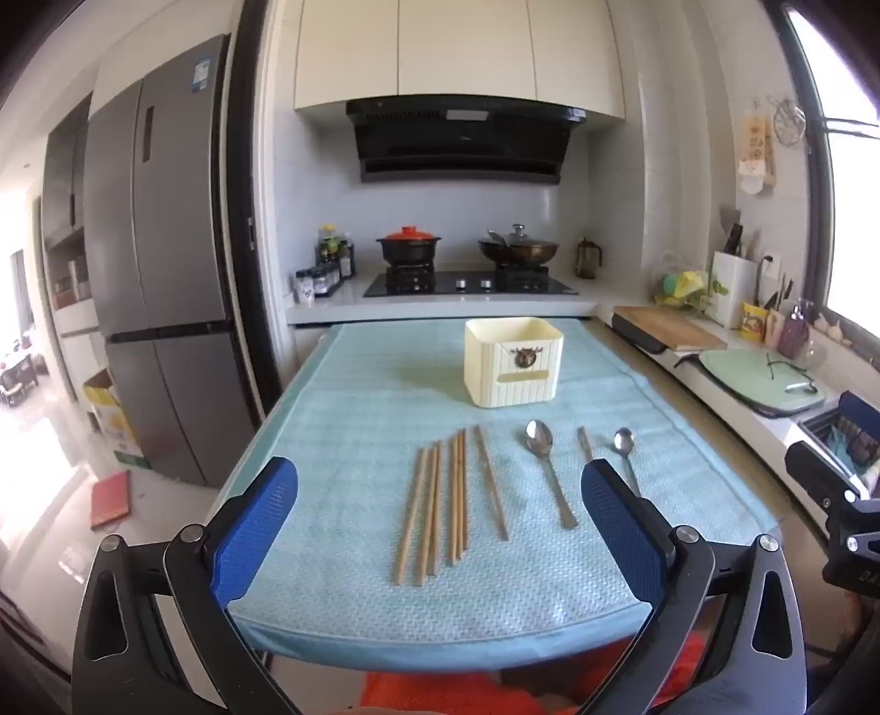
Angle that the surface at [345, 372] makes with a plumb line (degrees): 90°
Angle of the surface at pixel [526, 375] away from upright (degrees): 2°
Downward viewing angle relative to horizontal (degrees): 24°
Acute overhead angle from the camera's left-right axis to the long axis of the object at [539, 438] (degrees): 88°
